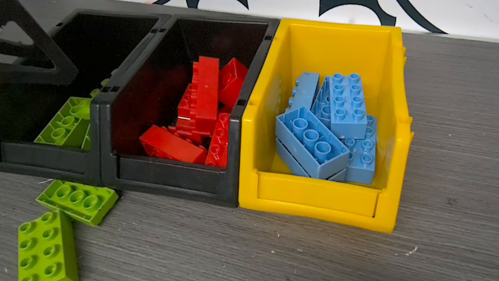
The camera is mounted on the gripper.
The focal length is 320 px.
**Question:** If a sheet were pulled sideways across the picture so it covered the blue brick near (309, 140) before the red lego near (233, 73), which side would it come from, left or right?
**Answer:** right

**Question:** If a gripper can open just wide enough to grasp the yellow container near (312, 47), can it open wide enough to grasp the blue brick near (309, 140)?
**Answer:** yes

**Question:** Which side edge of the image does the blue brick near (309, 140) fail to be nearer to than the red lego near (233, 73), left or right?
**Answer:** left

